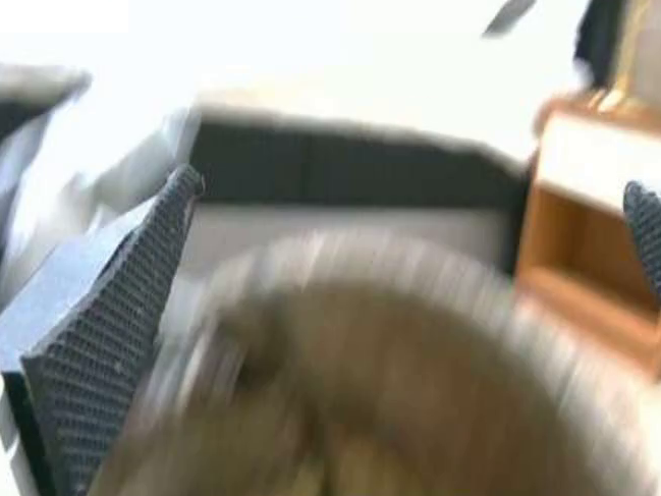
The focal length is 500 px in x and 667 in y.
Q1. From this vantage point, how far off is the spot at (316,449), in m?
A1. Maybe 0.30 metres.

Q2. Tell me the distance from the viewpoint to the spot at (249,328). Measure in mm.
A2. Around 251 millimetres.

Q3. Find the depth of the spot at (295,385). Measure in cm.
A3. About 28 centimetres from the camera.

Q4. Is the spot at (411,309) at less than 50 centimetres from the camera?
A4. yes

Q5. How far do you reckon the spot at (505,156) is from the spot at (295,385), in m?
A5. It's about 1.08 metres.

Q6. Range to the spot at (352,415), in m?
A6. 0.28 metres.

